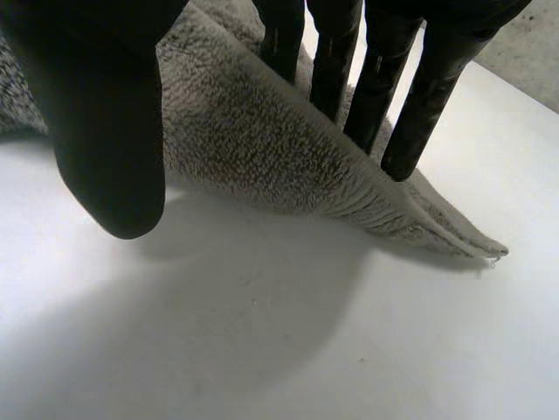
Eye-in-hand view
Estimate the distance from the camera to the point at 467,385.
Estimated at 22.9 cm.

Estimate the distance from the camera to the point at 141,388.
Estimated at 18.3 cm.

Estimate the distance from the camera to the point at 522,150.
Estimated at 39.8 cm.

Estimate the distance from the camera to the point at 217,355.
Estimated at 20.0 cm.

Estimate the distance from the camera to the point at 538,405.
Estimated at 23.3 cm.

